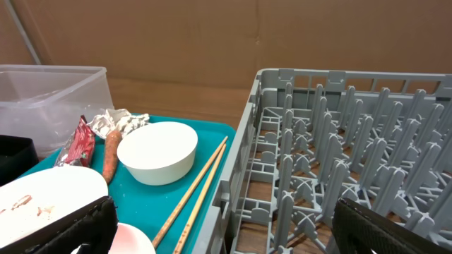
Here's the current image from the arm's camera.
Poking the silvery wrapper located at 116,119 so it moves away from the image's vertical centre line: right or left side? Answer: Right.
If I push the silvery wrapper from its left side, will it move toward the centre or away from the centre of the photo? Answer: Toward the centre.
Which vertical edge of the frame is the closest one to the white plate located at 66,187, left or right? Answer: Left.
Which side of the white plate located at 66,187 would you tap to send it toward the middle of the picture, right or left? Answer: Left.
